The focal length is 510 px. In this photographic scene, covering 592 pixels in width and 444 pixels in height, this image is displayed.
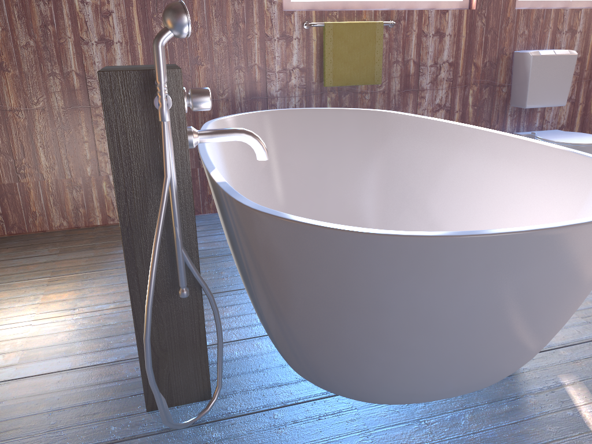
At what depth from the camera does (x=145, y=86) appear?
121cm

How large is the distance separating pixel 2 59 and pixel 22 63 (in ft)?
0.31

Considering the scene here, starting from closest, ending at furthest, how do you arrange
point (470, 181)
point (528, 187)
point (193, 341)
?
1. point (193, 341)
2. point (528, 187)
3. point (470, 181)

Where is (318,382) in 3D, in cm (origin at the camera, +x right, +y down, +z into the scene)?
(7, 46, 147)

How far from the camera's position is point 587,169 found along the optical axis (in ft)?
5.17

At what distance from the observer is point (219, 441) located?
4.51 ft

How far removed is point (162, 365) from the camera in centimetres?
146

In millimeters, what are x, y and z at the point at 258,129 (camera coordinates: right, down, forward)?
(-200, -490, 2709)

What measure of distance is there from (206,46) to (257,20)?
0.33m

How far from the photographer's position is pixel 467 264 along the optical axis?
1.03m

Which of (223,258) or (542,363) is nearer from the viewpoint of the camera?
(542,363)

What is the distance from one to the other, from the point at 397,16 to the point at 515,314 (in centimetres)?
245

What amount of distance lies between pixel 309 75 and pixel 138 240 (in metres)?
2.06

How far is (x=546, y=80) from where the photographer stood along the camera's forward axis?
335 cm

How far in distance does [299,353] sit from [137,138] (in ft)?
2.31

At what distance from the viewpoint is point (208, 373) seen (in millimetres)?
1506

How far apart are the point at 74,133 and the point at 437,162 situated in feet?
6.44

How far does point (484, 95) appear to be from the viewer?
3.45 meters

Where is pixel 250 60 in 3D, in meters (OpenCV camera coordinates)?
(-0.27, -0.94, 2.98)

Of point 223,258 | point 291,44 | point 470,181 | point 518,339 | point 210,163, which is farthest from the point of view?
point 291,44

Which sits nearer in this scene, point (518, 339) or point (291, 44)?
point (518, 339)

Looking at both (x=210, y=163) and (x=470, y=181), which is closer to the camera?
(x=210, y=163)

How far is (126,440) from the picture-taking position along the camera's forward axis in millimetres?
1391
